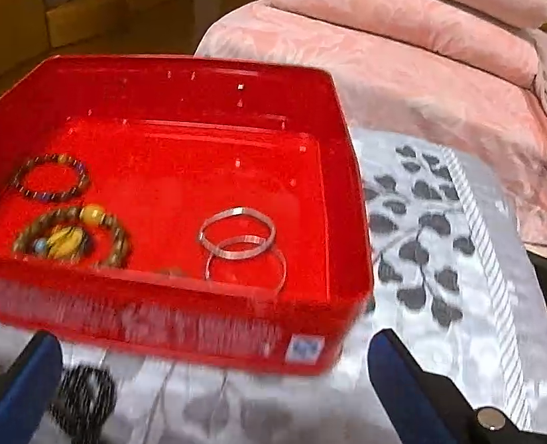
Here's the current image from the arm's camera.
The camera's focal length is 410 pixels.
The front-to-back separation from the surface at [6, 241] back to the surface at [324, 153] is 0.096 m.
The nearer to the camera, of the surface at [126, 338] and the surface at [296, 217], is the surface at [126, 338].
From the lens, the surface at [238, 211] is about 0.275 m away.
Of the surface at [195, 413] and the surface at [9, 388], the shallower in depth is the surface at [9, 388].
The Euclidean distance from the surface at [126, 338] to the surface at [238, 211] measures 0.123 m.
